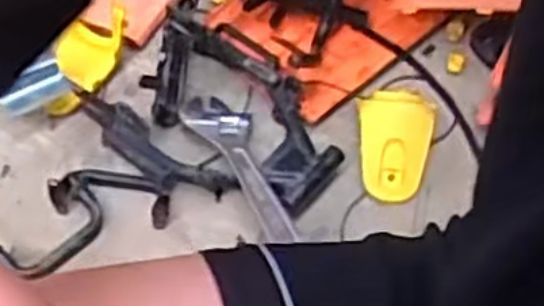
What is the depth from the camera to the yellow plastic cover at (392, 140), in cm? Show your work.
Opposite edges: (395, 89), (395, 204)
Actual size across the view ≈ 15.4 cm
Size in the image = 204 - 89 = 115 px
Focal length ≈ 910 px
Depth = focal length × actual size / size in the image = 910 × 15.4 / 115 = 121.9 cm
